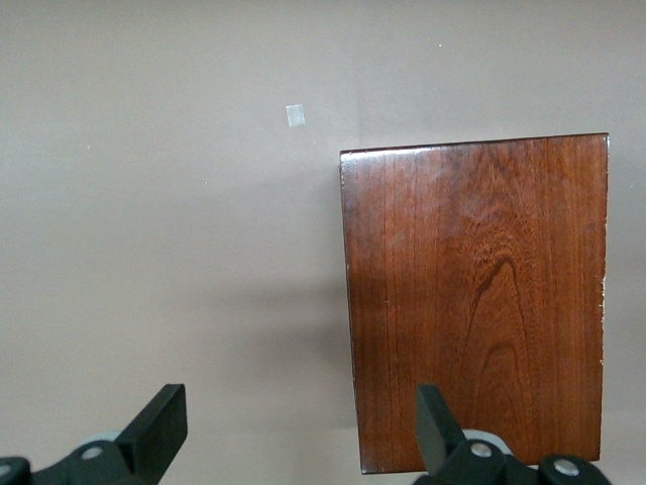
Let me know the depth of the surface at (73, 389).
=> 633 millimetres
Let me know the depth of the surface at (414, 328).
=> 396 millimetres
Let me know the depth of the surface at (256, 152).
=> 578 millimetres
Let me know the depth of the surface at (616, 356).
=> 617 millimetres
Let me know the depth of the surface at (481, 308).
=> 393 millimetres
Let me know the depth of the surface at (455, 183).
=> 376 millimetres
